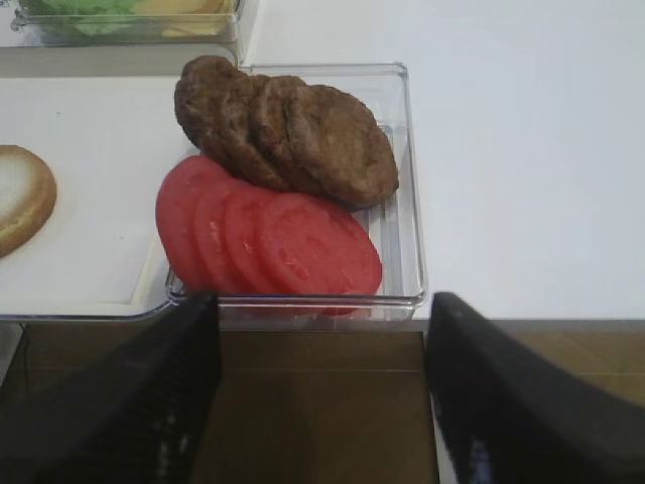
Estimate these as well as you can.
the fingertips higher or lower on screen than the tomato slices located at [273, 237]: lower
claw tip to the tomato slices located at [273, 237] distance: 15.3 cm
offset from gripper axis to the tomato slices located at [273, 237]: left by 2.7 cm, then down by 3.7 cm
